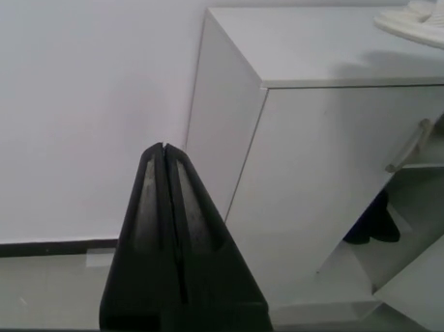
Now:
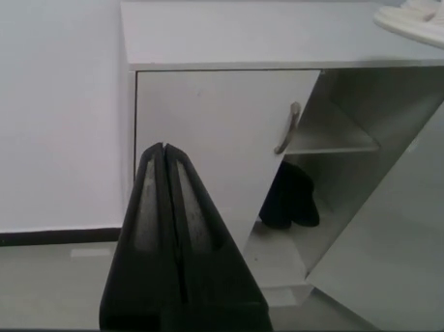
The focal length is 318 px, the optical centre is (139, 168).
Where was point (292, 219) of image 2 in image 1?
[371, 235]
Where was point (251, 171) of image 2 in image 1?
[355, 189]
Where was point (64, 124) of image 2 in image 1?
[126, 134]
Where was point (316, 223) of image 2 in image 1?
[397, 239]
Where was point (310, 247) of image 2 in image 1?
[378, 261]
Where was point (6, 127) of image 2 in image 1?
[66, 137]
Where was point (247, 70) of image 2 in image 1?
[385, 86]
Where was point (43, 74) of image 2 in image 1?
[112, 82]
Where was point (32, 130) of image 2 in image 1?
[93, 139]
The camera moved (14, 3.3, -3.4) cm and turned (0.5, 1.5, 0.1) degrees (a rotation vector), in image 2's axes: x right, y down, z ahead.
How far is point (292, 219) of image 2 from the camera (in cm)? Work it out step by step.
Same point in image 1: (371, 235)
Lens distortion: small
Corrected for the turn = (371, 235) rotated by (-0.5, -1.5, -0.1) degrees = (359, 236)
Disparity in x = 359 − 292 = 67 px
Pixels from centre = 359 − 139 = 220 px
Depth = (focal length × move right − pixels from centre × move ahead) / disparity = (318 × 14 − 220 × (-3.4)) / 67 = (4452 − (-748)) / 67 = 5200 / 67 = 77.6 cm
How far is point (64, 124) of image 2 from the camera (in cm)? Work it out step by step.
Same point in image 1: (126, 134)
Lens distortion: small
Corrected for the turn = (126, 134) rotated by (-0.5, -1.5, -0.1) degrees = (118, 137)
Disparity in x = 118 − 64 = 54 px
Pixels from centre = 118 − 139 = -21 px
Depth = (focal length × move right − pixels from centre × move ahead) / disparity = (318 × 14 − (-21) × (-3.4)) / 54 = (4452 − 71.4) / 54 = 4380.6 / 54 = 81.1 cm
